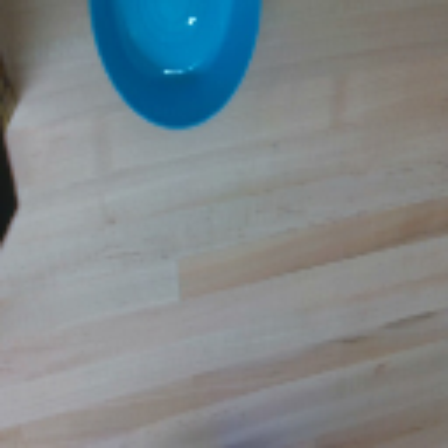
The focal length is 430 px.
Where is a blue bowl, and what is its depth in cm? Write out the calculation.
Pixel: (176, 64)
Endpoints: (106, 64), (246, 64)
Size in pixels = 246 - 106 = 140 px
Actual size: about 10.8 cm
Depth = focal length * actual size / size in pixels = 430 * 10.8 / 140 = 33.2 cm
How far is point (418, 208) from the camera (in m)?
0.468
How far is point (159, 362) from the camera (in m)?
0.464
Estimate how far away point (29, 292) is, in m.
0.407
